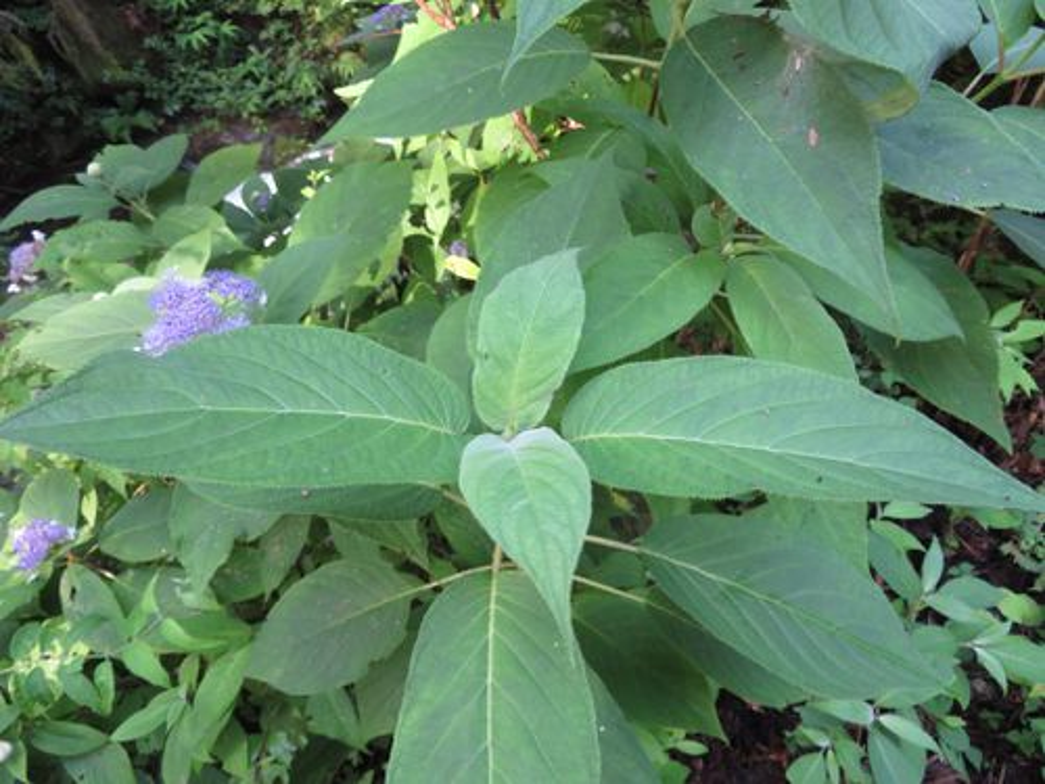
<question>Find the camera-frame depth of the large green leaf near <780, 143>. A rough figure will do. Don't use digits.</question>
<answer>twenty inches</answer>
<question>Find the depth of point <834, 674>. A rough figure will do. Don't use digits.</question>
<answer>twenty inches</answer>
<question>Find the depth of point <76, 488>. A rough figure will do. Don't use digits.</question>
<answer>twenty-nine inches</answer>
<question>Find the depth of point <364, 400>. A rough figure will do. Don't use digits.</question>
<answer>nineteen inches</answer>
